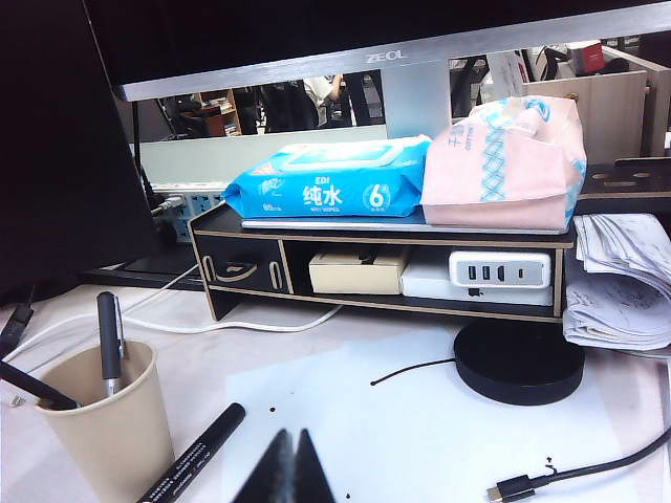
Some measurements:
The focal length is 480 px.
Using screen coordinates where y increases downward, is the dy needed to move a cursor from the blue wipes pack to the white charger positive or negative?
[A] negative
[B] positive
Answer: B
If the blue wipes pack started tipping sideways toward the white charger, which side of the blue wipes pack, right or left as the camera sees it, would need a brace?
[A] right
[B] left
Answer: A
If you pull the white charger toward the centre of the photo, on which side of it are you, left or right?
[A] right
[B] left
Answer: B
If you pan a magnifier downward starting at the photo's top edge, which of the white charger or the blue wipes pack does it pass over first?
[A] the white charger
[B] the blue wipes pack
Answer: B
